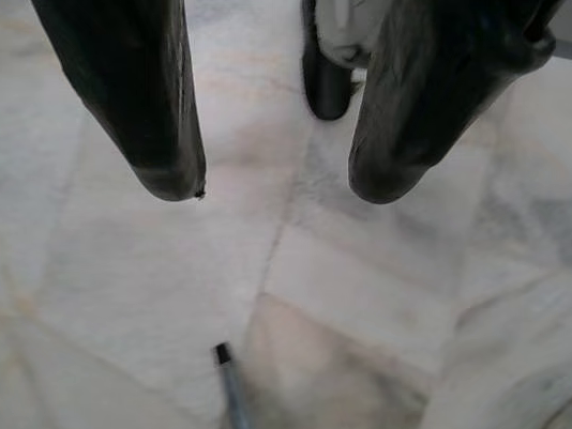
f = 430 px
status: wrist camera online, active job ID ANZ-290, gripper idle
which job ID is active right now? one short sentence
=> The active job ID is ANZ-290.
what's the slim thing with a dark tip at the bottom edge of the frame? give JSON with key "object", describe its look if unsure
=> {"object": "slim pen-like stick, grey-blue with a dark tip"}
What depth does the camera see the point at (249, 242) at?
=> 62.3 centimeters
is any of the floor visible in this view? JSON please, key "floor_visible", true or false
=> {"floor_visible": true}
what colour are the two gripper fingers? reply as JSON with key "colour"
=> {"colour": "black"}
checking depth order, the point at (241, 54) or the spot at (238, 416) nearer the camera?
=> the spot at (238, 416)
